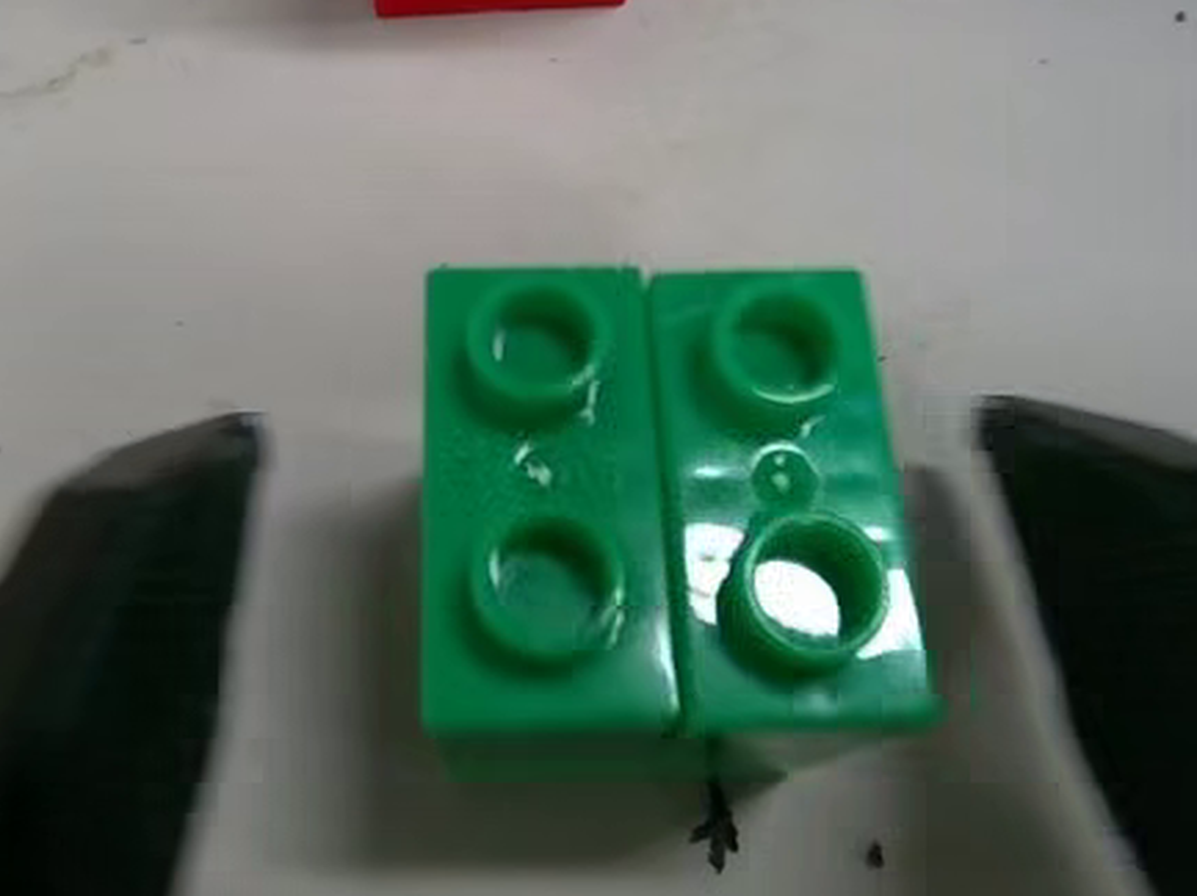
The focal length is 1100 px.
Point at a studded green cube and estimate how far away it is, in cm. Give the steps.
Pixel: (667, 548)
Opposite edges: (678, 275), (678, 775)
Apparent span = 775 - 275 = 500 px
Actual span ≈ 3.8 cm
Distance = focal length × actual span / apparent span = 1100 × 3.8 / 500 = 8.4 cm
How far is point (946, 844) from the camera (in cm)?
9.2
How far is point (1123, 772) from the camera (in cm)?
8.0
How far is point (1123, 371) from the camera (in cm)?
11.2
